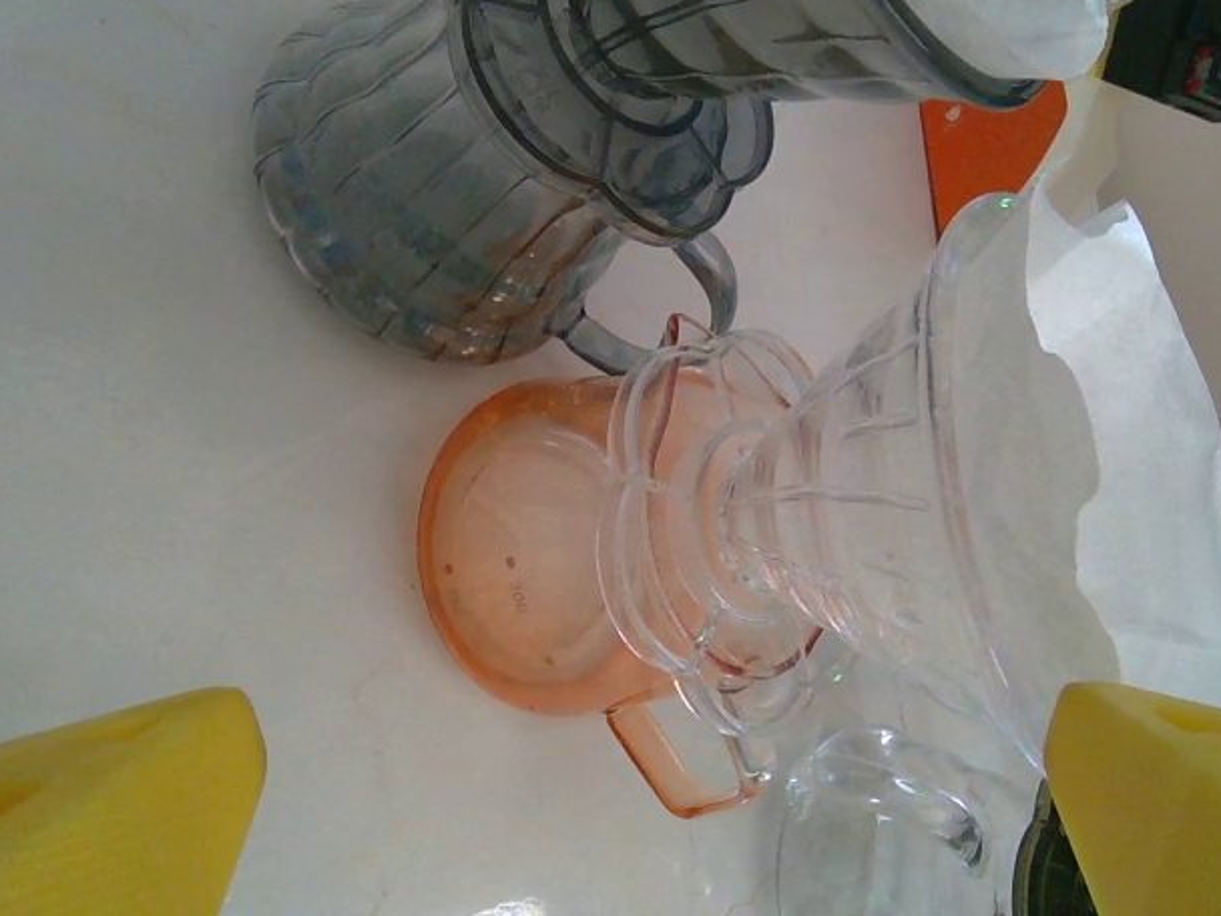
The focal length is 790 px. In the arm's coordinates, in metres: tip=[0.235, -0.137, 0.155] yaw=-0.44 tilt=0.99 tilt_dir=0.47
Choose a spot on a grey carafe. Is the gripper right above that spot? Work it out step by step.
Grey carafe: pixel (416, 195)
Going straight down, the gripper lands at: (263, 693)
Error right in the image: about 0.004 m
Error up in the image: about 0.112 m
Image right, in the arm's axes = (cos(yaw), sin(yaw)) = (cos(-0.44), sin(-0.44)) = (0.905, -0.426)
Image up, in the arm's axes = (-sin(yaw), cos(yaw)) = (0.426, 0.905)
Move = error right * image right + error up * image up = 0.004 * (0.905, -0.426) + 0.112 * (0.426, 0.905) = (0.051, 0.100) m
New position = tip + move = (0.235, -0.137) + (0.051, 0.100) = (0.286, -0.037) m
Length of the move = sqrt(0.051^2 + 0.100^2) = 0.112 m
Lined up (within 0.02 m)? 0.112 >= 0.02, so no
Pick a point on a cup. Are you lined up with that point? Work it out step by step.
Cup: pixel (509, 575)
Going straight down, the gripper lands at: (263, 693)
Error right in the image: about 0.069 m
Error up in the image: about 0.032 m
Image right, in the arm's axes = (cos(yaw), sin(yaw)) = (cos(-0.44), sin(-0.44)) = (0.905, -0.426)
Image up, in the arm's axes = (-sin(yaw), cos(yaw)) = (0.426, 0.905)
Move = error right * image right + error up * image up = 0.069 * (0.905, -0.426) + 0.032 * (0.426, 0.905) = (0.076, 0.000) m
New position = tip + move = (0.235, -0.137) + (0.076, 0.000) = (0.311, -0.137) m
Length of the move = sqrt(0.076^2 + 0.000^2) = 0.076 m
Lined up (within 0.02 m)? 0.076 >= 0.02, so no
